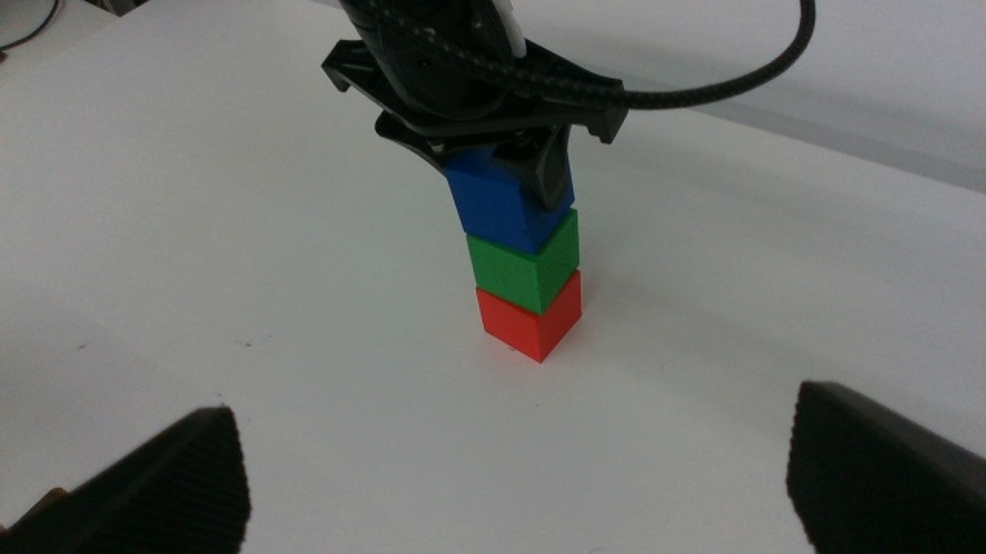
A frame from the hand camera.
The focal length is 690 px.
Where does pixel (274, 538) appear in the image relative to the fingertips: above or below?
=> below
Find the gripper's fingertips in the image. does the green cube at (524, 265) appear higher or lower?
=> higher
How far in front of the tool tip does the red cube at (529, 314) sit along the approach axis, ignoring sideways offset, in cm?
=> 30.5 cm
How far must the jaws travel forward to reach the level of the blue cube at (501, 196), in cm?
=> 25.9 cm
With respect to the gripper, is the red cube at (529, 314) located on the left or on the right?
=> right
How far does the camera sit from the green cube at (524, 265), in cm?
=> 40.3 cm
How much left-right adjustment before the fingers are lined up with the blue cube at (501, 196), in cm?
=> 0.2 cm to the left
